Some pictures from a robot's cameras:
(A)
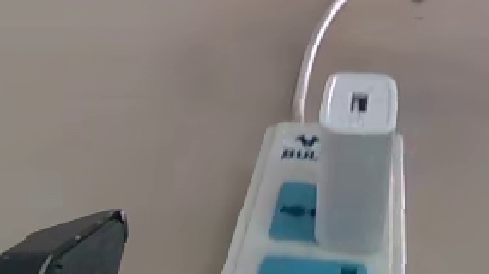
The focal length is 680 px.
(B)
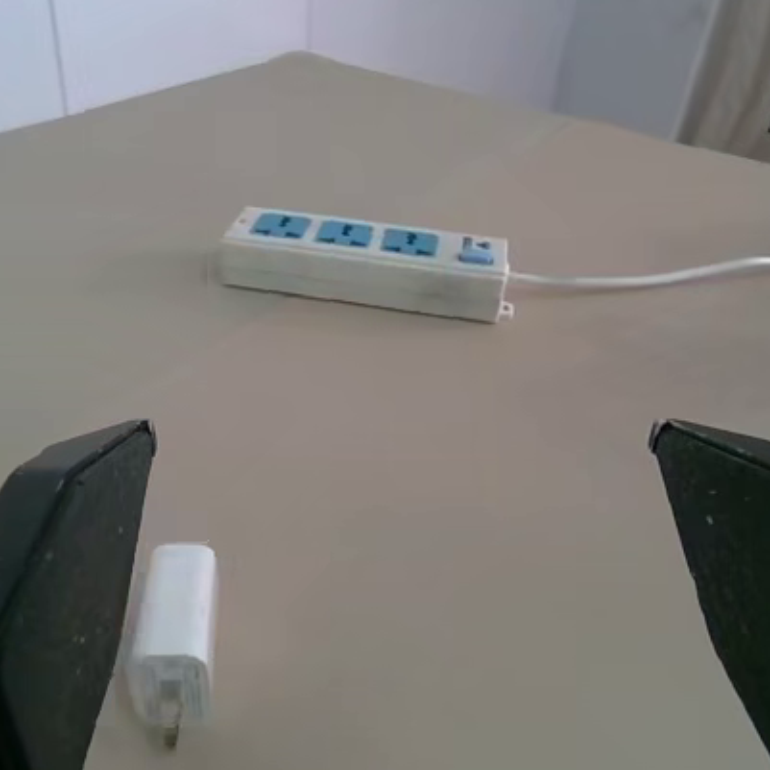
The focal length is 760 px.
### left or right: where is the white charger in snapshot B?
Left.

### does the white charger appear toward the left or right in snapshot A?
Right.

